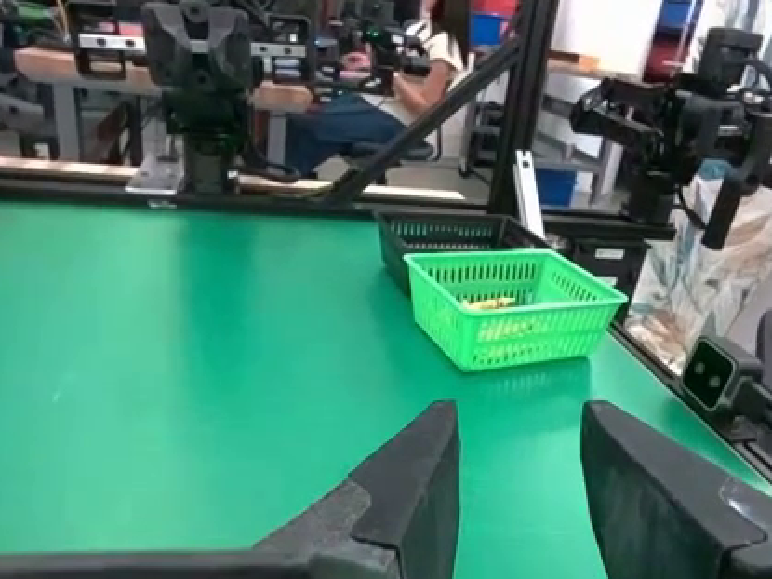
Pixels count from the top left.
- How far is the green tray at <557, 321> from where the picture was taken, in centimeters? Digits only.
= 46.7
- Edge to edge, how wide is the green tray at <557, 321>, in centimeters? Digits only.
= 16.3
